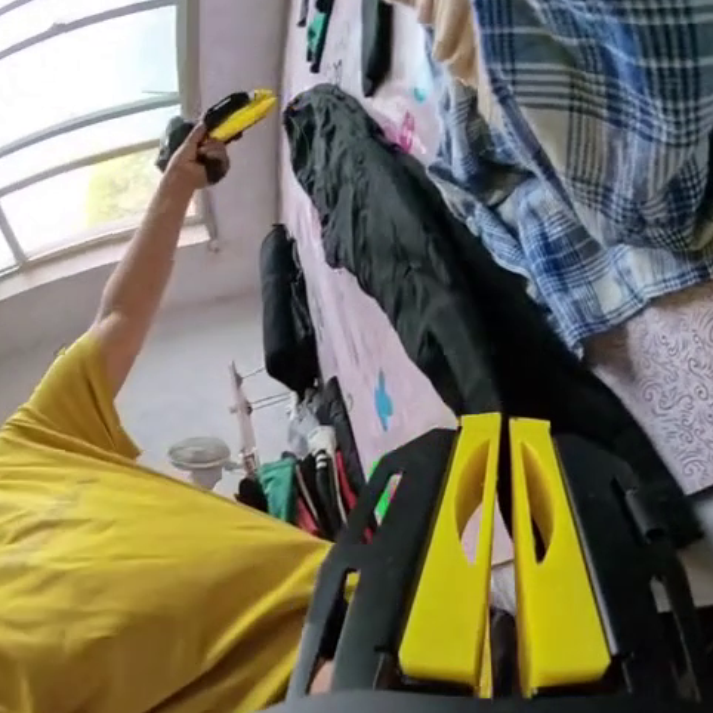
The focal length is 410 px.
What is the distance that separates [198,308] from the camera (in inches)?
133.75

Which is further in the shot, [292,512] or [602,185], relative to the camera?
[292,512]

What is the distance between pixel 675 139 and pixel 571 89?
0.136 feet

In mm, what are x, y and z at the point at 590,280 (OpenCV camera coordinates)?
(158, -58, 255)

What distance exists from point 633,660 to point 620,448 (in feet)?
0.77

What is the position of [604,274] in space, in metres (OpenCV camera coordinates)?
(0.163, -0.061, 0.245)

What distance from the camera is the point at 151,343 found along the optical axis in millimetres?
3189

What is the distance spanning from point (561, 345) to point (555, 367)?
1.8 centimetres

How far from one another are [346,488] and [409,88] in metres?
1.09

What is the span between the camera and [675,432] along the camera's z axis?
201 millimetres

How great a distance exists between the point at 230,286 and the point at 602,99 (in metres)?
3.64

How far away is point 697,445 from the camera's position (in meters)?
0.18

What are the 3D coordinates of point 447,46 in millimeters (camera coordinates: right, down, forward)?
(41, -198, 225)

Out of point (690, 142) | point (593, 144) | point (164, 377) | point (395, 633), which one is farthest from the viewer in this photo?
point (164, 377)

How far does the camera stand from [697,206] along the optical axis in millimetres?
142

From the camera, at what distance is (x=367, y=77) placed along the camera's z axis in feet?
2.09

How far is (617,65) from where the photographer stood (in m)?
0.09

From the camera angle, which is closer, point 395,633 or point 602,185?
point 395,633

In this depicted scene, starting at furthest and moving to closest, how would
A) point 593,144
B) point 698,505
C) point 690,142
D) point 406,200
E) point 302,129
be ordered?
point 302,129, point 406,200, point 698,505, point 593,144, point 690,142

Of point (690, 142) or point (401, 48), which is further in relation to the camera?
point (401, 48)

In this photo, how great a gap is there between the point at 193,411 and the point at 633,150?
315.1 centimetres

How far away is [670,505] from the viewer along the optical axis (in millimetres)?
197

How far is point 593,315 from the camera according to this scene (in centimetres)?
24.4
